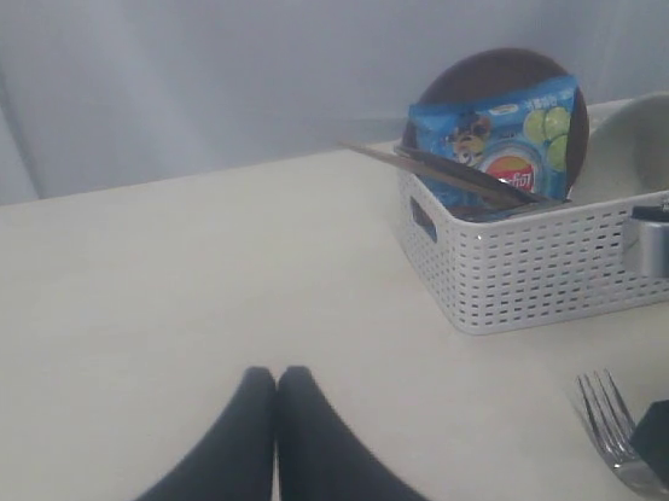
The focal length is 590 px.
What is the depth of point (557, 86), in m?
0.407
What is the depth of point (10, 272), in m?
0.540
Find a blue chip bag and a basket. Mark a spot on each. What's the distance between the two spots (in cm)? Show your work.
Blue chip bag: pixel (508, 135), depth ≈ 41.0 cm
Basket: pixel (541, 268), depth ≈ 37.3 cm
Gap in the image plane ≈ 9.1 cm
Depth gap = 41.0 - 37.3 = 3.7 cm
Straight-line distance = sqrt(gap in the image plane^2 + depth gap^2) = sqrt(9.1^2 + 3.7^2) = 9.8 cm
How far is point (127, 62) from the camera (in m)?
0.716
